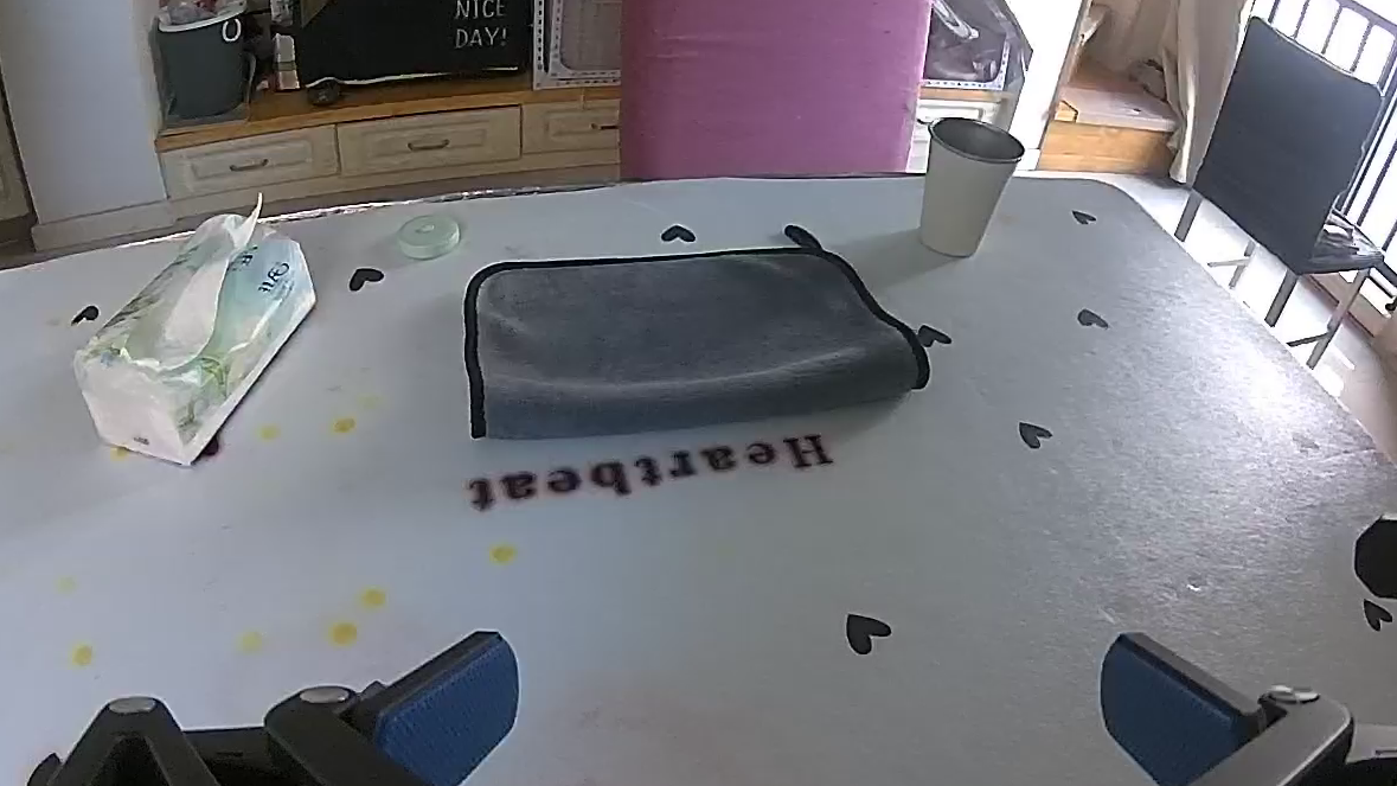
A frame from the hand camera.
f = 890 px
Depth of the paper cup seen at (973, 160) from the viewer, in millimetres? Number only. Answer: 690
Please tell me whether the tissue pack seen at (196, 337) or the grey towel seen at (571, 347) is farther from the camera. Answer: grey towel
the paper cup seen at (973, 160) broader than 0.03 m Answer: Yes.
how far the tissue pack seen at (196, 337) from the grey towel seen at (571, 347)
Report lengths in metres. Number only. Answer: 0.254
